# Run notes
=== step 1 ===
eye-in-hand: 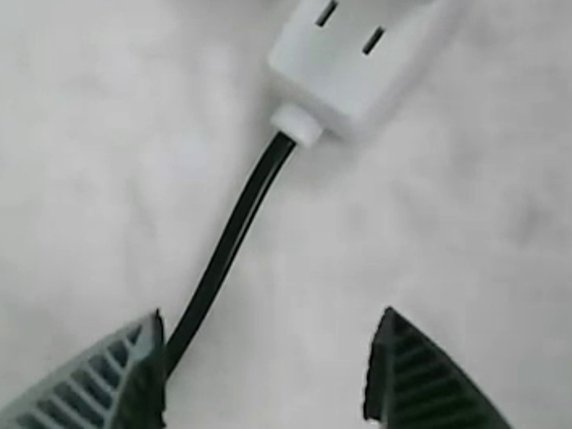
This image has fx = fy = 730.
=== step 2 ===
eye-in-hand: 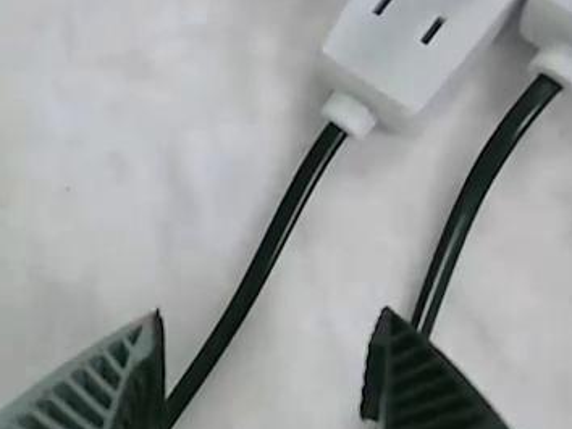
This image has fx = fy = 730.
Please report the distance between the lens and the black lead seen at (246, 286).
Approximately 15.3 cm

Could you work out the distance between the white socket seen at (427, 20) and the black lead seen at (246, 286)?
Approximately 6.3 cm

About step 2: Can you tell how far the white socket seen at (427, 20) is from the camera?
Approximately 14.0 cm

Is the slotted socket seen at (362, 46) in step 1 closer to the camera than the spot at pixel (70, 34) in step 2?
Yep

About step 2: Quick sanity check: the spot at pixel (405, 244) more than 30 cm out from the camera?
Nope

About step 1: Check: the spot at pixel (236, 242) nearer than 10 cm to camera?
Nope

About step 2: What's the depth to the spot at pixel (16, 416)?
Approximately 10.0 cm

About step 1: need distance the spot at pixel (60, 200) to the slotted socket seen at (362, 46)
Approximately 7.5 cm

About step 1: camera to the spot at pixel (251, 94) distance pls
Approximately 16.1 cm

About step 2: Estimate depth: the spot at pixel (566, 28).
Approximately 14.0 cm

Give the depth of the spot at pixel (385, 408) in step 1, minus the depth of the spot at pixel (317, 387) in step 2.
-4.1 cm

